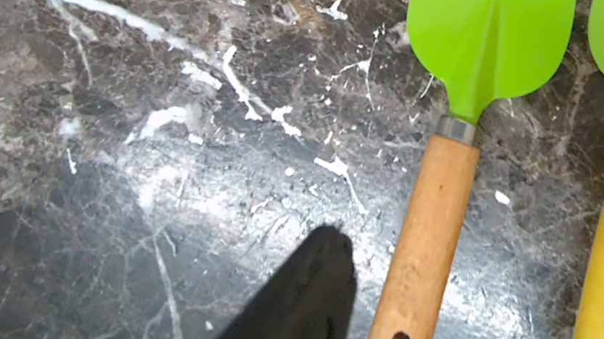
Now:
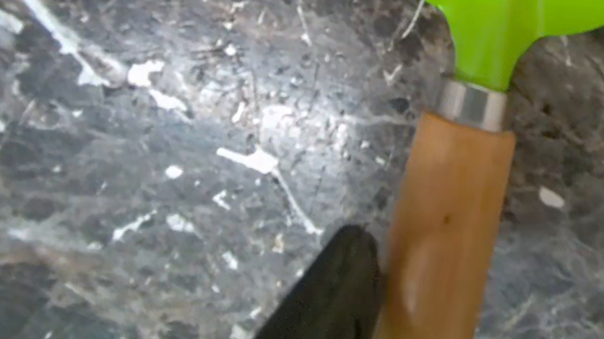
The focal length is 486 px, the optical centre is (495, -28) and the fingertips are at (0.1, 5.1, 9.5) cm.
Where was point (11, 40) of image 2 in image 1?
[214, 93]
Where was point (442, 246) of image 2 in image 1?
[438, 201]
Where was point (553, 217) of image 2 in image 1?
[503, 210]
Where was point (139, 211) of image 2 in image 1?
[267, 195]
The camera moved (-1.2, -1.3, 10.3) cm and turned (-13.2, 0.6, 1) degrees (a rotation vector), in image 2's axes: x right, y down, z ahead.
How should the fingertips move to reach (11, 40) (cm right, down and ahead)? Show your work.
Same point in image 1: (214, 93)
Lens distortion: small
Without the rotation = (214, 93) rotated by (13.2, -0.6, -1) degrees = (217, -16)
Shift in x = 217 - 11 = 206 px
Pixels from centre = 217 - 495 = -278 px
Depth = (focal length × move right - pixels from centre × move ahead) / shift = (486 × (-1.2) - (-278) × 10.3) / 206 = (-583.2 - (-2863.4)) / 206 = 2280.2 / 206 = 11.1 cm
Right of the camera = (x - centre x) × depth / focal length = (11 - 495) × 11.1 / 486 = -11.1 cm
Down from the camera = (y - centre y) × depth / focal length = (40 - (-28)) × 11.1 / 486 = 1.6 cm
From the fingertips = (right, down, depth) - fingertips = (-11.1, 1.6, 11.1) - (0.1, 5.1, 9.5) = (-11.2, -3.5, 1.6) cm
Between the fingers? no
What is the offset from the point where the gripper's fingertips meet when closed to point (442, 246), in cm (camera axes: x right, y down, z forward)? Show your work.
Same point in image 1: (438, 201)
Lens distortion: small
Without the rotation = (438, 201) rotated by (13.2, -0.6, -1) degrees = (440, 77)
Shift in y = 77 - 246 = -169 px
Pixels from centre = 77 - (-28) = 105 px
Depth = (focal length × move down - pixels from centre × move ahead) / shift = (486 × (-1.3) - 105 × 10.3) / (-169) = (-631.8 - 1081.5) / (-169) = -1713.3 / (-169) = 10.1 cm
Right of the camera ≈ -1.1 cm
Down from the camera ≈ 5.3 cm
From the fingertips = (right, down, depth) - fingertips = (-1.1, 5.3, 10.1) - (0.1, 5.1, 9.5) = (-1.2, 0.2, 0.6) cm
Between the fingers? yes
